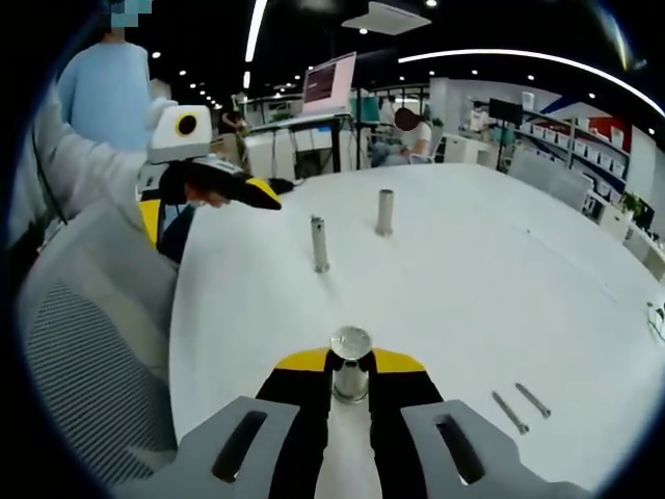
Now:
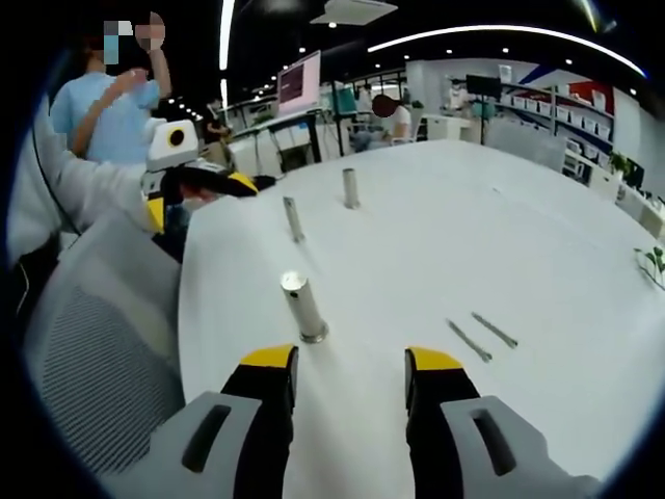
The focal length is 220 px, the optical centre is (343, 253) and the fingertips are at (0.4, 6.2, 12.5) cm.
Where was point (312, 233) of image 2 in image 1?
[337, 260]
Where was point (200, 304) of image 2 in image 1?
[198, 321]
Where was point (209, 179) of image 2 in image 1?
[221, 181]
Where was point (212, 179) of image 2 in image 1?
[225, 181]
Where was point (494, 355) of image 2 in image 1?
[530, 426]
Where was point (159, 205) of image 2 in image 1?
[154, 207]
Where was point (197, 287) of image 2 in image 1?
[196, 302]
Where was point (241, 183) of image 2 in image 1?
[263, 192]
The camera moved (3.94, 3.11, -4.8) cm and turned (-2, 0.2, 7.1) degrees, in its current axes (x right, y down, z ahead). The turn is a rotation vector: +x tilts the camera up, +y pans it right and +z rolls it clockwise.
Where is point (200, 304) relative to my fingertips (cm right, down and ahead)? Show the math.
Match in image 1: (198, 321)
Lens distortion: too large to triangulate
Depth by eye ≈ 22.0 cm
Right of the camera ≈ -17.4 cm
Down from the camera ≈ 6.1 cm
From the fingertips = (right, down, depth) - fingertips = (-17.4, 6.1, 22.0) - (0.4, 6.2, 12.5) = (-17.8, -0.1, 9.5) cm
Between the fingers? no
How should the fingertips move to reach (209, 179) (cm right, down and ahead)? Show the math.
Match in image 1: (221, 181)
Lens distortion: too large to triangulate
Depth by eye ≈ 23.6 cm
Right of the camera ≈ -17.5 cm
Down from the camera ≈ -9.6 cm
From the fingertips = (right, down, depth) - fingertips = (-17.5, -9.6, 23.6) - (0.4, 6.2, 12.5) = (-17.9, -15.8, 11.1) cm
Between the fingers? no
